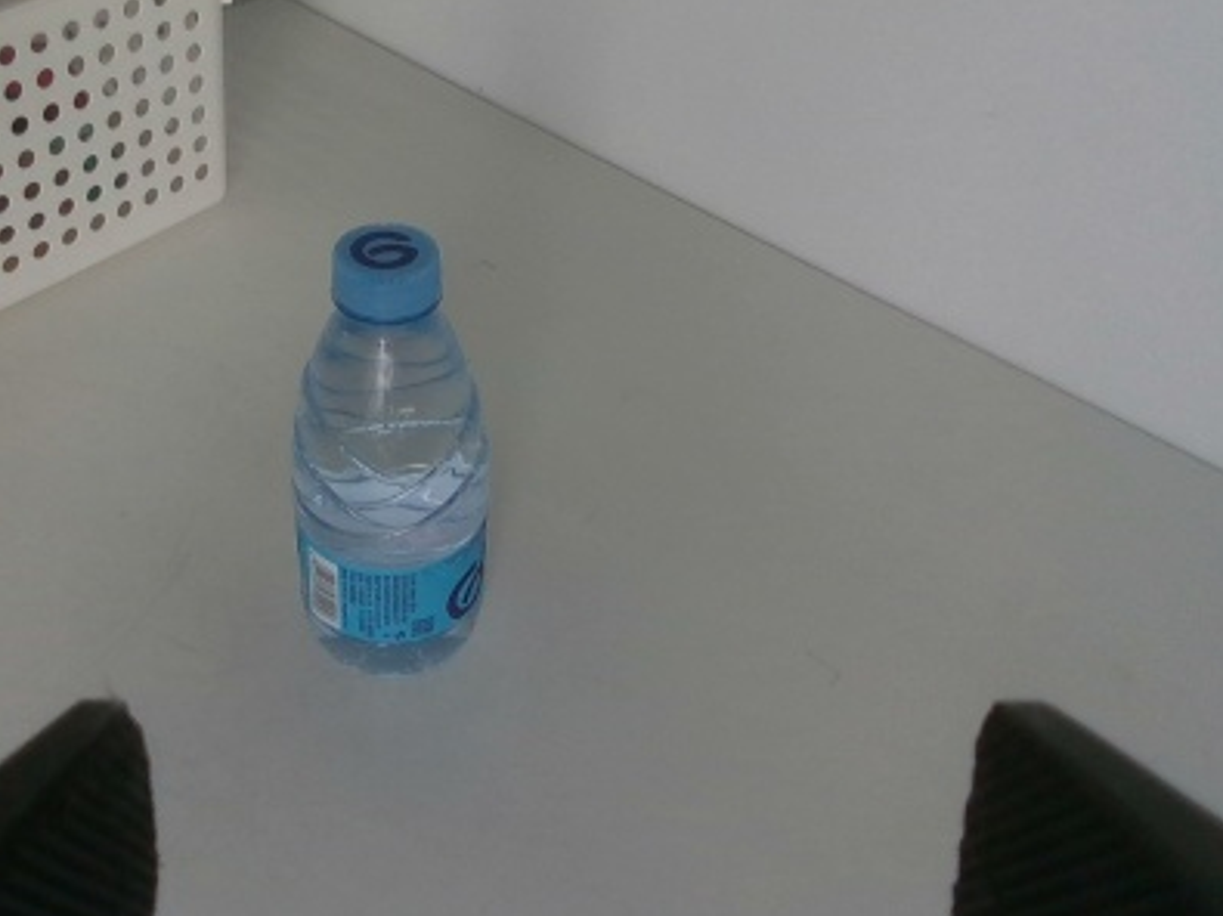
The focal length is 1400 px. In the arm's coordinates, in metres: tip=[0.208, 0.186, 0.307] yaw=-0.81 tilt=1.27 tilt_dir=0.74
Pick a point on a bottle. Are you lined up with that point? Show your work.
Bottle: at (391, 453)
Spot straight below the gripper: below the image
Error right in the image ≈ -0.027 m
Error up in the image ≈ 0.250 m
Image right, in the arm's axes = (cos(yaw), sin(yaw)) = (cos(-0.81), sin(-0.81)) = (0.689, -0.724)
Image up, in the arm's axes = (-sin(yaw), cos(yaw)) = (0.724, 0.689)
Move = error right × image right + error up × image up = -0.027 × (0.689, -0.724) + 0.250 × (0.724, 0.689) = (0.162, 0.192) m
Target = tip + move = (0.208, 0.186) + (0.162, 0.192) = (0.370, 0.378) m
Distance to move = √(0.162² + 0.192²) = 0.251 m
Lined up (within 0.02 m)? 0.251 ≥ 0.02, so no
